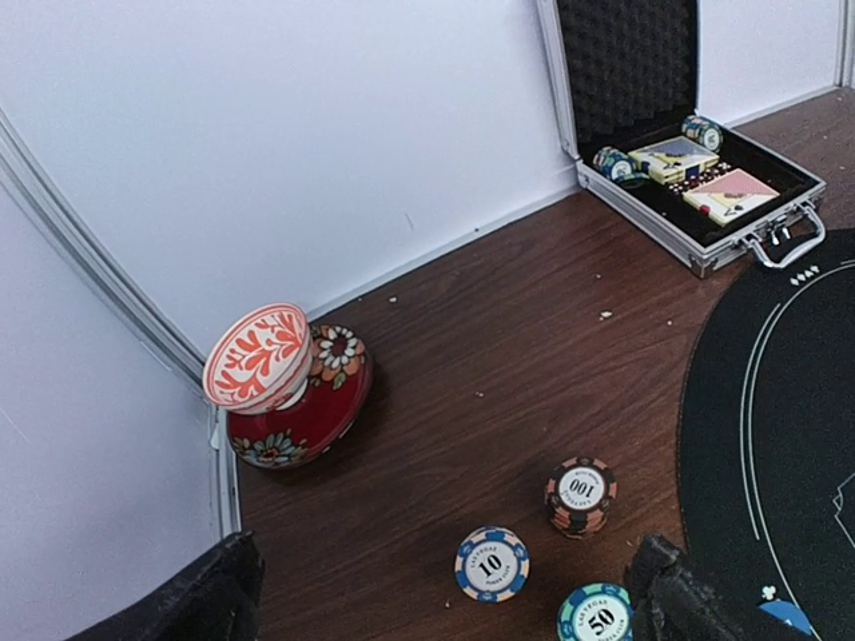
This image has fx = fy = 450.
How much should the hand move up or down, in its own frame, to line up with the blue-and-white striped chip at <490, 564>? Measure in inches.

Down: 4.5 in.

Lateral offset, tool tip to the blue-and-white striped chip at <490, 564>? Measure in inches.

Right: 1.0 in.

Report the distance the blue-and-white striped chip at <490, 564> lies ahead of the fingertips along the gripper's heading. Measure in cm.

8.5 cm.

